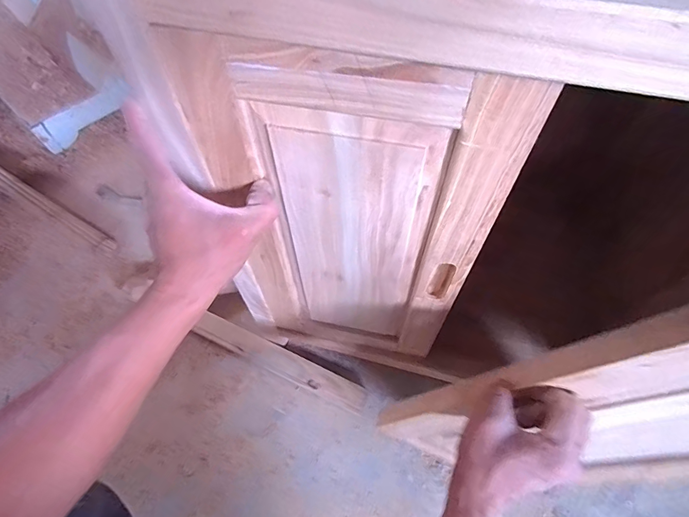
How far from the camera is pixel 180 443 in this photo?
65.2 cm

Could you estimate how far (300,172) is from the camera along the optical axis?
31.3 centimetres

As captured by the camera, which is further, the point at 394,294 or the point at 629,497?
the point at 629,497

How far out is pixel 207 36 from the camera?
9.19 inches

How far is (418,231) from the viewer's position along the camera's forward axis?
13.99 inches

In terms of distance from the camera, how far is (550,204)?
2.458 feet

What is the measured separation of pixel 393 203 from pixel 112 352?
24.1 centimetres

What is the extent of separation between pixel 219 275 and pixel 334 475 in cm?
44.8

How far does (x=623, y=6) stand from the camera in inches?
6.48

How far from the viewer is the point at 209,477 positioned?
62.7 centimetres

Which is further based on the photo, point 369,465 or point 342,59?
point 369,465

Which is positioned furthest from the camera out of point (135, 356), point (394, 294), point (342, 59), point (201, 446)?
point (201, 446)

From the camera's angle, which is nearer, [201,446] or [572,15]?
[572,15]

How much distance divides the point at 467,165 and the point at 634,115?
1.689 ft

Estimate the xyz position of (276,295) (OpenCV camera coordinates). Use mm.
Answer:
(-95, 52, 546)

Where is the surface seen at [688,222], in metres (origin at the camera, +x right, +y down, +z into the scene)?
(0.426, -0.044, 0.487)

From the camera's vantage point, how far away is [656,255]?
0.527 m

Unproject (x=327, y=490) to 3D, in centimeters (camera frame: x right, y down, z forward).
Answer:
(-2.7, 35.9, 60.8)

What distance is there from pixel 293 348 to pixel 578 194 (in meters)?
0.581

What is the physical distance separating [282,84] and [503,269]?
690 millimetres

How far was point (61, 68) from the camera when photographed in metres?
1.038

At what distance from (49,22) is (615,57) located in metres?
1.379

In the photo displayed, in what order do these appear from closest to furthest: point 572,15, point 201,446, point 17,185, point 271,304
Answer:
point 572,15 < point 271,304 < point 201,446 < point 17,185
